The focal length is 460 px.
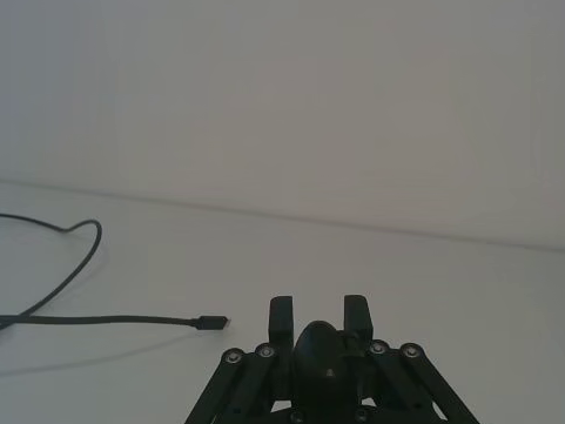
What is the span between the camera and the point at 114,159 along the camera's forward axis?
28.48 inches

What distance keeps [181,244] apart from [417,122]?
0.33 meters

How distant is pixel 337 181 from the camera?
2.083 feet

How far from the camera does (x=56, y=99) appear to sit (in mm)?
701

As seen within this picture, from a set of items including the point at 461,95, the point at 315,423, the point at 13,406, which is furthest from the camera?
the point at 461,95

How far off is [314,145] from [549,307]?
0.34m

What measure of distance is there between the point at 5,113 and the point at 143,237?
0.35m

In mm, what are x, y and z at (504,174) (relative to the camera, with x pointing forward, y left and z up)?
(568, -279, 47)

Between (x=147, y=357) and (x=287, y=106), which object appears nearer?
(x=147, y=357)

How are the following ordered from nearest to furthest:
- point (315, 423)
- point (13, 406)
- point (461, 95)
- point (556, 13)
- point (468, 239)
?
1. point (315, 423)
2. point (13, 406)
3. point (556, 13)
4. point (461, 95)
5. point (468, 239)

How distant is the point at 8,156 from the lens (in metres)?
0.78

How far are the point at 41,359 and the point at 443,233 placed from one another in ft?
1.64

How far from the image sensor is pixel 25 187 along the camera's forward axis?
730 millimetres

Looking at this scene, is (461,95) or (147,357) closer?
(147,357)

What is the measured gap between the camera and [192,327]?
0.46 m

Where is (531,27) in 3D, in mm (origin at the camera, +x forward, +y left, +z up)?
(485, -266, 198)

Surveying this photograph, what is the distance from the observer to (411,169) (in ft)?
1.97

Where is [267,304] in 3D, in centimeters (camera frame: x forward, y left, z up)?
(49.1, 1.6, -9.9)

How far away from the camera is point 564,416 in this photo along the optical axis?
363mm

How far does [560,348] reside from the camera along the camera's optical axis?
434mm

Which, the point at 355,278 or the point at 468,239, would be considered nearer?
the point at 355,278

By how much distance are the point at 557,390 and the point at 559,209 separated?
10.56 inches

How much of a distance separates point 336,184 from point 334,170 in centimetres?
2.1
